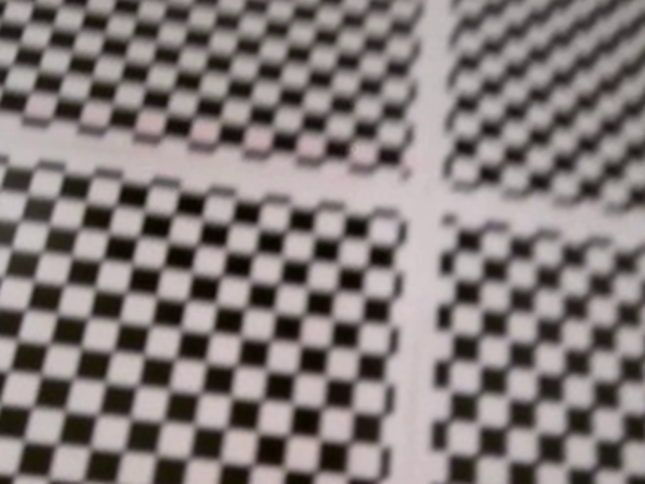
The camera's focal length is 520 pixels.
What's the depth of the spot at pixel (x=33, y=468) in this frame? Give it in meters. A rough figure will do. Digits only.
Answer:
0.11
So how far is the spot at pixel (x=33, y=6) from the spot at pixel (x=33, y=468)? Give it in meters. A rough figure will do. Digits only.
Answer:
0.12
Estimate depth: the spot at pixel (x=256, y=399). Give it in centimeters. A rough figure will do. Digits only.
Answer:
12
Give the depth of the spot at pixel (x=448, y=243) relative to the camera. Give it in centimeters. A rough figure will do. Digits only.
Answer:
14
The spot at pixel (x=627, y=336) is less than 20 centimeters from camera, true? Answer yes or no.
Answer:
Yes.
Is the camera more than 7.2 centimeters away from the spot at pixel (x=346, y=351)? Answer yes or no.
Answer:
Yes.
